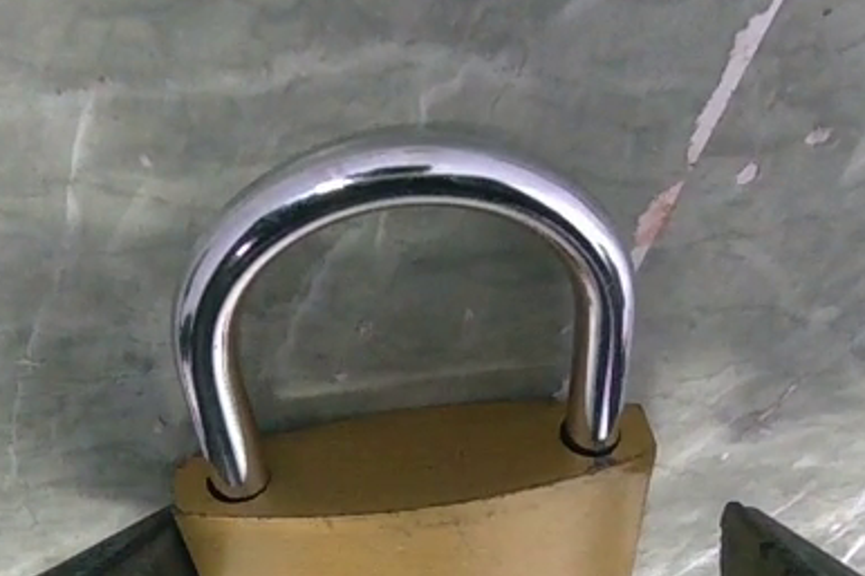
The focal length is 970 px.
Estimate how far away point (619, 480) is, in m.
0.14
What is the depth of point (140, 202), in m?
0.11
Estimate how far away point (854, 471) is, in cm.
17.4
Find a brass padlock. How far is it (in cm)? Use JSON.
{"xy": [424, 556], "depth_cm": 13.3}
